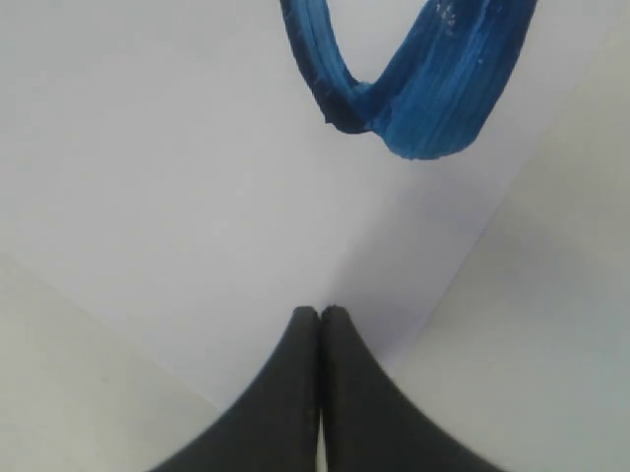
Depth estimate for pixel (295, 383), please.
82 millimetres

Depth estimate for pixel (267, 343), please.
131 millimetres

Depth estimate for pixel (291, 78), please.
151 millimetres

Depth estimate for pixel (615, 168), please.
138 millimetres

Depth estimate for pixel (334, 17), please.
154 millimetres

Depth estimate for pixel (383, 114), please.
144 millimetres

